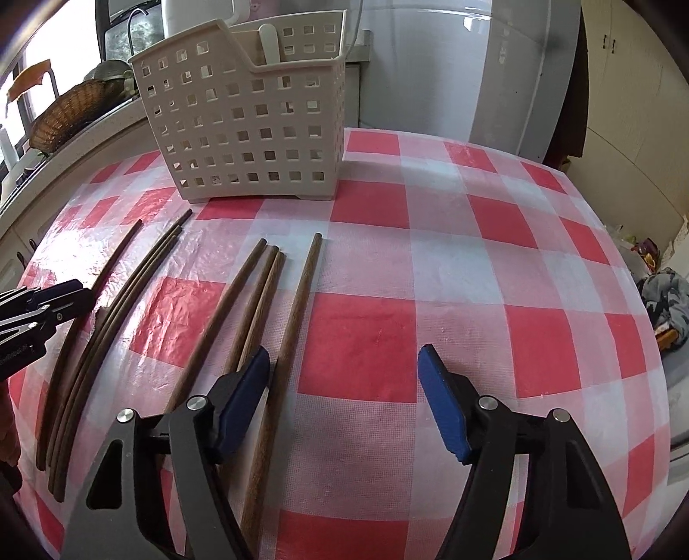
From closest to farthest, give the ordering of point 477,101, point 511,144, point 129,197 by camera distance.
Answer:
point 129,197, point 477,101, point 511,144

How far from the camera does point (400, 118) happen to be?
1.517 feet

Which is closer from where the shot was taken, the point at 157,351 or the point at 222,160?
the point at 157,351

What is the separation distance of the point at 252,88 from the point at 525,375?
0.762ft

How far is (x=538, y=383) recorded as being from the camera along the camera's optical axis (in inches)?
4.48

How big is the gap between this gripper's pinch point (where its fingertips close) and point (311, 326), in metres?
0.025

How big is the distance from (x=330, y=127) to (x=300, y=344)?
0.432 feet

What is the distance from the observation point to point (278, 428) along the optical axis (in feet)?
0.348

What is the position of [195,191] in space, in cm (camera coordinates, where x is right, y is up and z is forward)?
(-13.0, 8.0, 19.3)

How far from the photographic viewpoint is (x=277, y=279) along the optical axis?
153 mm

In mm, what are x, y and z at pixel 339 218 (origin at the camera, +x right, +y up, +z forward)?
(-5, 48, 187)

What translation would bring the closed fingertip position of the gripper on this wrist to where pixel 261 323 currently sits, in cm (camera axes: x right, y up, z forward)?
(-4.6, 1.6, 0.6)

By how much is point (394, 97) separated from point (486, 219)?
41.4 centimetres

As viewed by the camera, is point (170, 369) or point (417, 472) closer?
point (417, 472)

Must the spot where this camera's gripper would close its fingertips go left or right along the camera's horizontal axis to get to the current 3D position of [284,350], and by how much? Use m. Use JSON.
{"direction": "left", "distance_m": 0.032}

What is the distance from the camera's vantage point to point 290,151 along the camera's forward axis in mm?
164

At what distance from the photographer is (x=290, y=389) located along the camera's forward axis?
0.386 feet

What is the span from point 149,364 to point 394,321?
5.72 inches

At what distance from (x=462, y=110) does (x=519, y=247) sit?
0.977ft

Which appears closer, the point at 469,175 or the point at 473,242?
the point at 473,242

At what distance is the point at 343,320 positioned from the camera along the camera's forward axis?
140 millimetres

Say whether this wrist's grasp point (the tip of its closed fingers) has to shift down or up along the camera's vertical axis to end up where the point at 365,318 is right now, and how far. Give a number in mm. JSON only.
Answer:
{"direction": "up", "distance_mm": 19}

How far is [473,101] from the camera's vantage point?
30.1cm

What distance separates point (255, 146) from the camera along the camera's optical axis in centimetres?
16.0

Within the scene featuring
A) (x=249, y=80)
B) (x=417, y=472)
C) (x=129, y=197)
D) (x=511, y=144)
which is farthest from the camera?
(x=511, y=144)

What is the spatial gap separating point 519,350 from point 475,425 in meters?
0.084

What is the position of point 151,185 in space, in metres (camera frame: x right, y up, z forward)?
(-0.231, 0.118, 0.237)
